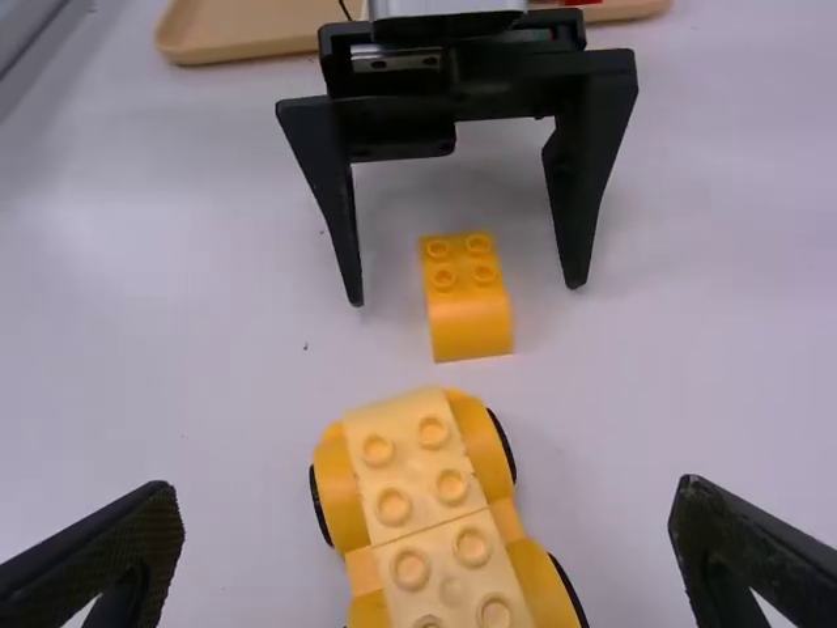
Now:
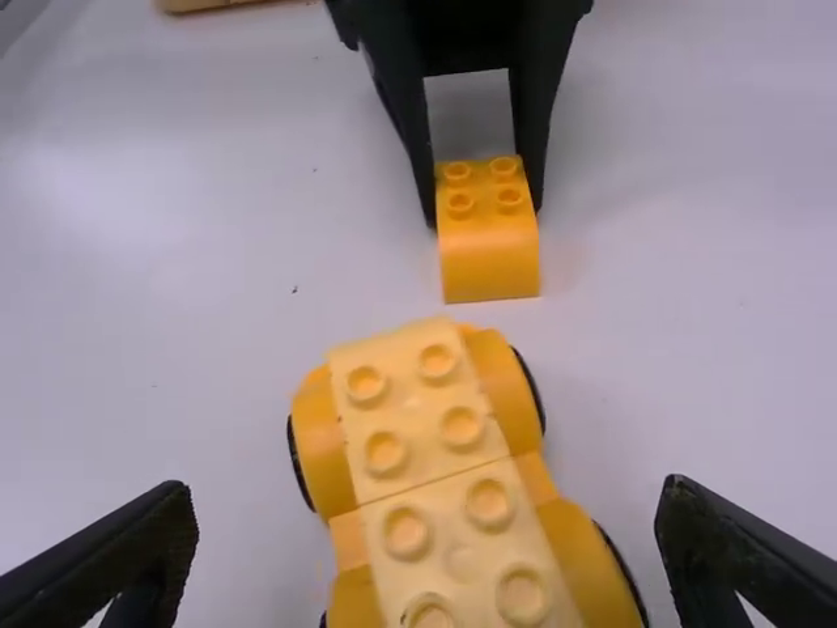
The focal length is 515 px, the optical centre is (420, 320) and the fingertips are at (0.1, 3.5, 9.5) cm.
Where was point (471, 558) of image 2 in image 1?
[459, 588]
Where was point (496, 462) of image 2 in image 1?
[477, 512]
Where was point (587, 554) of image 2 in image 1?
[546, 584]
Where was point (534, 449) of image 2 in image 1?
[506, 496]
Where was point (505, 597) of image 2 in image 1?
[484, 618]
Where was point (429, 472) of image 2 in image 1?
[427, 521]
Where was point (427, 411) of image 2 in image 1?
[425, 473]
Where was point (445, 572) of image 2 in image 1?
[439, 599]
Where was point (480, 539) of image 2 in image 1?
[465, 574]
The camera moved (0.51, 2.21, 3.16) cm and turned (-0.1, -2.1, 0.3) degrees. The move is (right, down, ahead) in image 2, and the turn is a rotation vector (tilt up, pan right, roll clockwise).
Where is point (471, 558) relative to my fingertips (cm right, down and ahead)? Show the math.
Same point in image 1: (459, 588)
Lens distortion: small
Without the rotation = (459, 588) rotated by (0.1, 2.1, -0.3) degrees = (479, 588)
Disparity in y = 588 - 558 = 30 px
Pixels from centre = 588 - 320 = 268 px
Depth = (focal length * move down - pixels from centre * move ahead) / disparity = (515 * 2.21 - 268 * 3.16) / 30 = (1138.15 - 846.88) / 30 = 291.27 / 30 = 9.7 cm
Right of the camera = (x - centre x) * depth / focal length = (471 - 420) * 9.7 / 515 = 1.0 cm
Down from the camera = (y - centre y) * depth / focal length = (558 - 320) * 9.7 / 515 = 4.5 cm
Offset = (right, down, depth) - fingertips = (1.0, 4.5, 9.7) - (0.1, 3.5, 9.5) = (0.9, 1.0, 0.2) cm
Between the fingers? maybe
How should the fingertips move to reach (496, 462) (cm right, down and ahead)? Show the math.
Same point in image 1: (477, 512)
Lens distortion: small
Without the rotation = (477, 512) rotated by (0.1, 2.1, -0.3) degrees = (497, 512)
Disparity in y = 512 - 462 = 50 px
Pixels from centre = 512 - 320 = 192 px
Depth = (focal length * move down - pixels from centre * move ahead) / disparity = (515 * 2.21 - 192 * 3.16) / 50 = (1138.15 - 606.72) / 50 = 531.43 / 50 = 10.6 cm
Right of the camera = (x - centre x) * depth / focal length = (496 - 420) * 10.6 / 515 = 1.6 cm
Down from the camera = (y - centre y) * depth / focal length = (462 - 320) * 10.6 / 515 = 2.9 cm
Offset = (right, down, depth) - fingertips = (1.6, 2.9, 10.6) - (0.1, 3.5, 9.5) = (1.5, -0.6, 1.1) cm
Between the fingers? maybe
